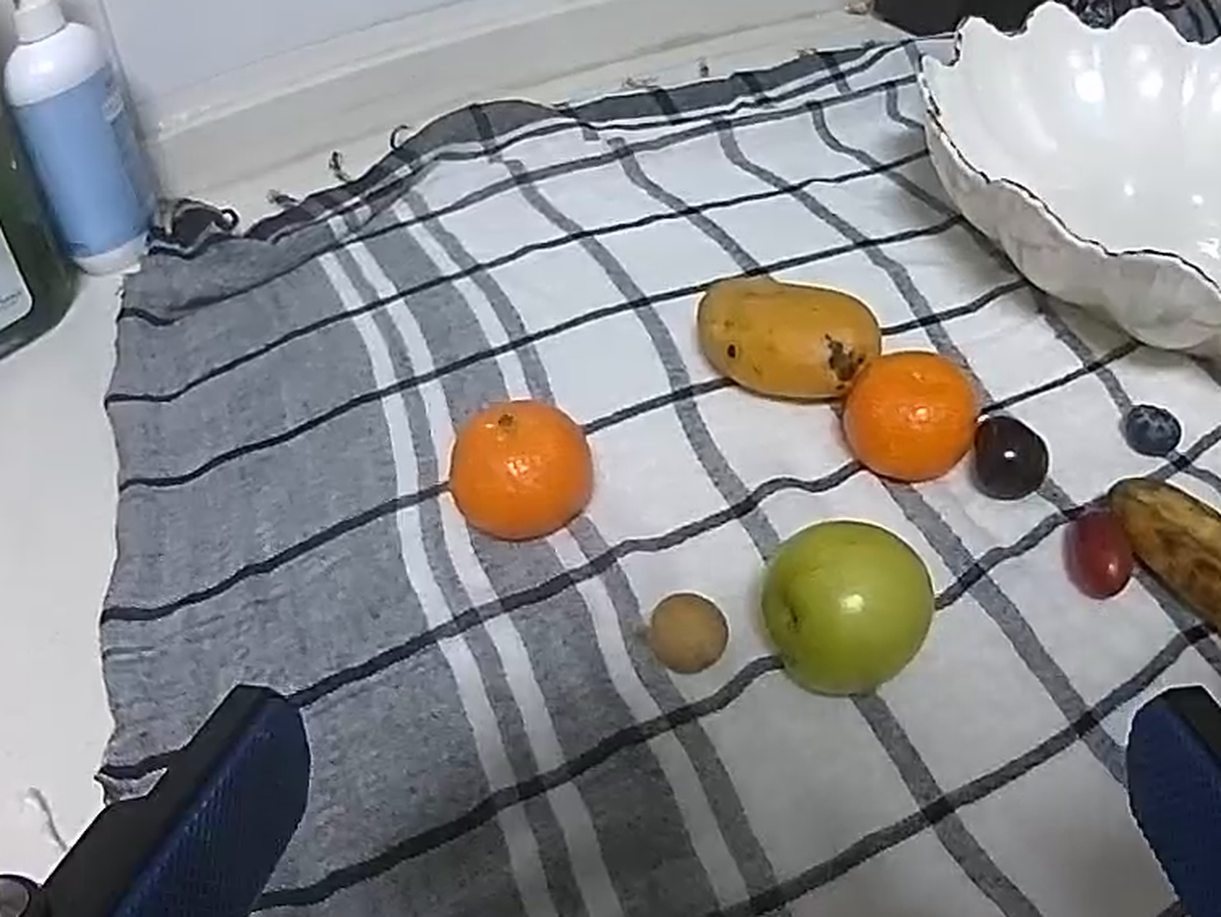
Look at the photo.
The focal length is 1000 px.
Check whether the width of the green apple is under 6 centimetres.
yes
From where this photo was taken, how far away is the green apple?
The camera is 25.9 centimetres from the green apple.
